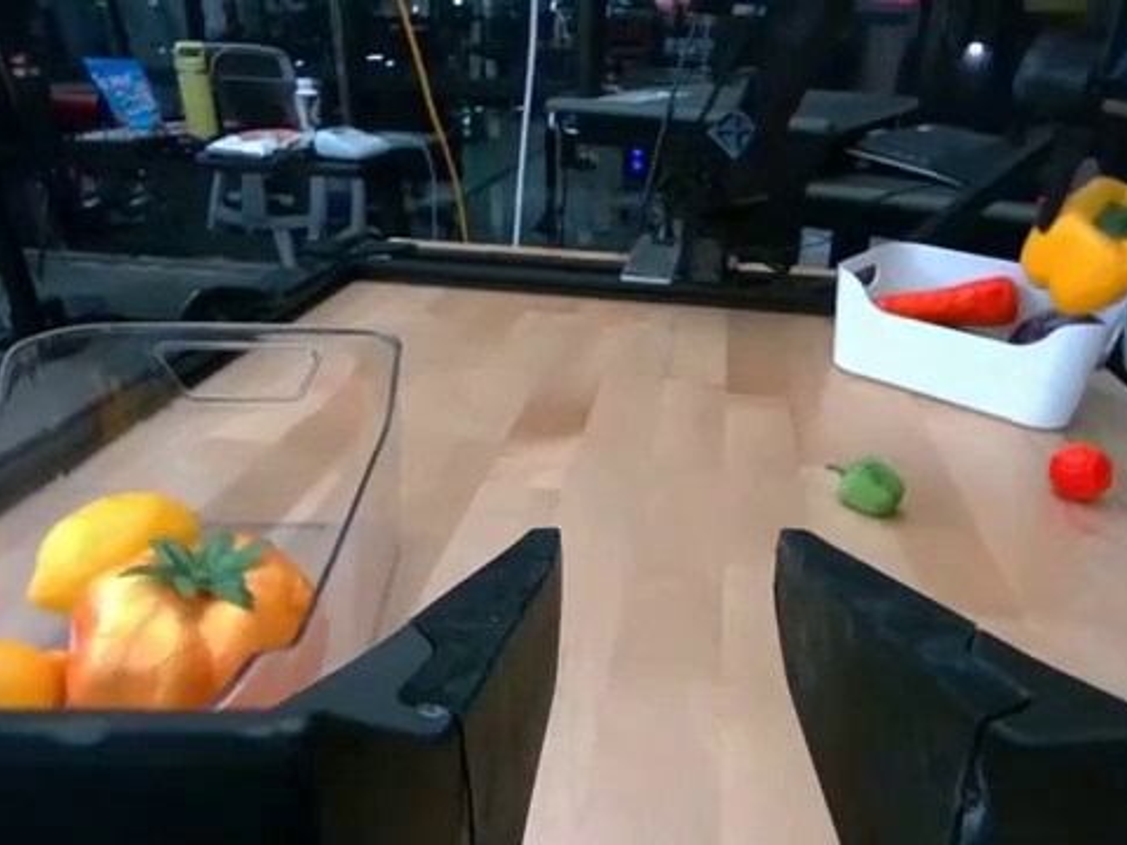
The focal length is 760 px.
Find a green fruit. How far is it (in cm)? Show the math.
Location: (872, 489)
Opposite edges: (839, 497), (900, 480)
Apparent span = sqrt((900 - 839)**2 + (497 - 480)**2) = 63 px
True span ~ 3.5 cm
Distance = focal length * true span / apparent span = 760 * 3.5 / 63 = 42.2 cm
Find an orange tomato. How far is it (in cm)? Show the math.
Location: (205, 606)
Opposite edges: (71, 620), (301, 620)
Apparent span = 301 - 71 = 230 px
True span ~ 7.6 cm
Distance = focal length * true span / apparent span = 760 * 7.6 / 230 = 25.1 cm
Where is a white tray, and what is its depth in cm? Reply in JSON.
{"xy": [1017, 383], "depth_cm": 53.7}
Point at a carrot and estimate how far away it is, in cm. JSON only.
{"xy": [977, 303], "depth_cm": 62.6}
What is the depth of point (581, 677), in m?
0.320
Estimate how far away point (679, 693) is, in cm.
31.4
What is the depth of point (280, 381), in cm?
57.0
